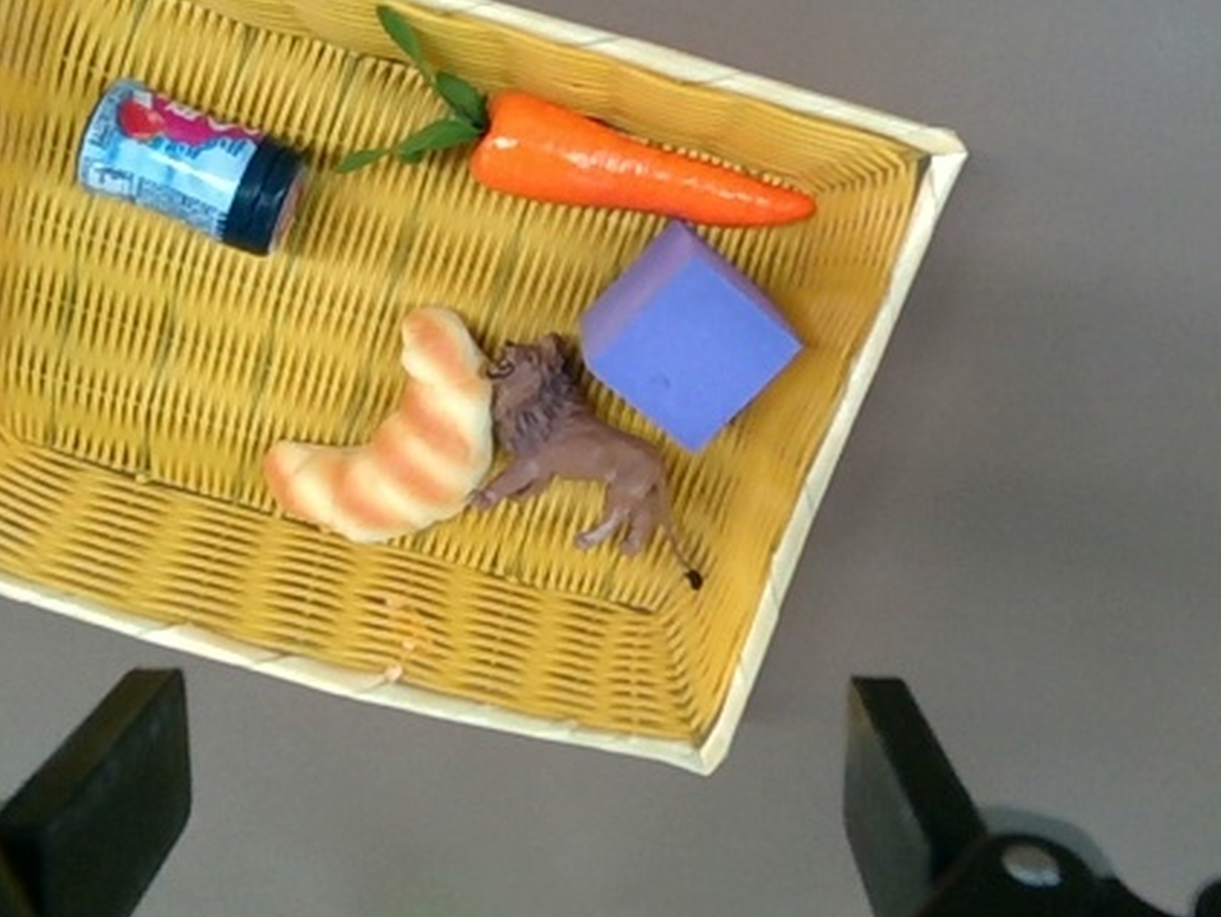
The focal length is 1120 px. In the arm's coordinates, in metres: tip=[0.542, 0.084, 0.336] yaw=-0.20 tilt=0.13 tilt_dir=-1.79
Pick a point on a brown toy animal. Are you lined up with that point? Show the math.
Brown toy animal: pixel (548, 432)
Going straight down, the gripper lands at: (571, 241)
Offset right in the picture ≈ -0.012 m
Offset up in the picture ≈ -0.077 m
Picture right, in the arm's axes = (cos(yaw), sin(yaw)) = (cos(-0.20), sin(-0.20)) = (0.980, -0.199)
Picture up, in the arm's axes = (-sin(yaw), cos(yaw)) = (0.199, 0.980)
Move = offset right × picture right + offset up × picture up = -0.012 × (0.980, -0.199) + (-0.077) × (0.199, 0.980) = (-0.027, -0.073) m
New position = tip + move = (0.542, 0.084) + (-0.027, -0.073) = (0.515, 0.011) m
Distance to move = √((-0.027)² + (-0.073)²) = 0.078 m
Lined up (within 0.02 m)? 0.078 ≥ 0.02, so no
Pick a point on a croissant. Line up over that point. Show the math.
Croissant: pixel (412, 475)
Going straight down, the gripper lands at: (571, 241)
Offset right in the picture ≈ -0.070 m
Offset up in the picture ≈ -0.094 m
Picture right, in the arm's axes = (cos(yaw), sin(yaw)) = (cos(-0.20), sin(-0.20)) = (0.980, -0.199)
Picture up, in the arm's axes = (-sin(yaw), cos(yaw)) = (0.199, 0.980)
Move = offset right × picture right + offset up × picture up = -0.070 × (0.980, -0.199) + (-0.094) × (0.199, 0.980) = (-0.087, -0.078) m
New position = tip + move = (0.542, 0.084) + (-0.087, -0.078) = (0.455, 0.006) m
Distance to move = √((-0.087)² + (-0.078)²) = 0.117 m
Lined up before the move (within 0.02 m)? 0.117 ≥ 0.02, so no
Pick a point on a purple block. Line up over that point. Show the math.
Purple block: pixel (684, 334)
Going straight down, the gripper lands at: (571, 241)
Offset right in the picture ≈ 0.044 m
Offset up in the picture ≈ -0.025 m
Picture right, in the arm's axes = (cos(yaw), sin(yaw)) = (cos(-0.20), sin(-0.20)) = (0.980, -0.199)
Picture up, in the arm's axes = (-sin(yaw), cos(yaw)) = (0.199, 0.980)
Move = offset right × picture right + offset up × picture up = 0.044 × (0.980, -0.199) + (-0.025) × (0.199, 0.980) = (0.038, -0.033) m
New position = tip + move = (0.542, 0.084) + (0.038, -0.033) = (0.580, 0.051) m
Distance to move = √(0.038² + (-0.033)²) = 0.050 m
Lined up before the move (within 0.02 m)? 0.050 ≥ 0.02, so no
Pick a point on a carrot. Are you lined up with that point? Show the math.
Carrot: pixel (542, 151)
Going straight down, the gripper lands at: (571, 241)
Offset right in the picture ≈ -0.010 m
Offset up in the picture ≈ 0.044 m
Picture right, in the arm's axes = (cos(yaw), sin(yaw)) = (cos(-0.20), sin(-0.20)) = (0.980, -0.199)
Picture up, in the arm's axes = (-sin(yaw), cos(yaw)) = (0.199, 0.980)
Move = offset right × picture right + offset up × picture up = -0.010 × (0.980, -0.199) + 0.044 × (0.199, 0.980) = (-0.001, 0.045) m
New position = tip + move = (0.542, 0.084) + (-0.001, 0.045) = (0.541, 0.129) m
Distance to move = √((-0.001)² + 0.045²) = 0.045 m
Lined up (within 0.02 m)? 0.045 ≥ 0.02, so no
